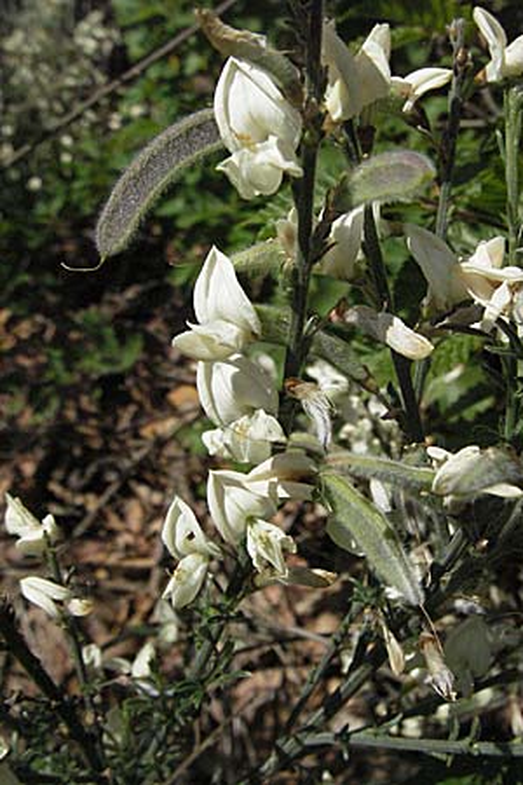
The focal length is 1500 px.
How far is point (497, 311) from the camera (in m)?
0.26
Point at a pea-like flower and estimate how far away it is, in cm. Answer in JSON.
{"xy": [255, 129], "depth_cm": 24.7}
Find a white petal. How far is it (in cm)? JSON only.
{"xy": [340, 77], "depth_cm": 24.7}
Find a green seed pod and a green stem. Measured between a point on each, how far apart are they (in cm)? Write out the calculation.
Green seed pod: pixel (154, 178), depth ≈ 25.5 cm
Green stem: pixel (389, 306), depth ≈ 27.4 cm
Offset in the image plane ≈ 4.6 cm
Depth offset = 27.4 − 25.5 = 1.9 cm
Distance = √(offset in the image plane² + depth offset²) = √(4.6² + 1.9²) = 5.0 cm
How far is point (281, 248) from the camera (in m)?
0.26
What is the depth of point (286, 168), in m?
0.24
